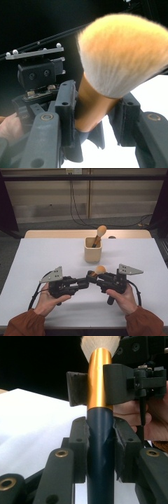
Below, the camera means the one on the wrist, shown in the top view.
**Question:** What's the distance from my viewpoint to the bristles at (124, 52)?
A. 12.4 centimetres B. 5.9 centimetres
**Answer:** B

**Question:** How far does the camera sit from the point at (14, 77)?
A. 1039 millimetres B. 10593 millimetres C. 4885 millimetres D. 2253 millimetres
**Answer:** A

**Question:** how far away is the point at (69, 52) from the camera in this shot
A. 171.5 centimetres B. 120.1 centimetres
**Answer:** B

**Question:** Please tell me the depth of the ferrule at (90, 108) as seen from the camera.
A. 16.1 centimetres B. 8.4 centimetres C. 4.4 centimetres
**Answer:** B

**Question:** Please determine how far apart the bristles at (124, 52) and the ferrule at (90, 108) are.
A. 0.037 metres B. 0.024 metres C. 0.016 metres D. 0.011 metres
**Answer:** A

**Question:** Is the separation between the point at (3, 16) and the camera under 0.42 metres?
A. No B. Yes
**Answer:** A

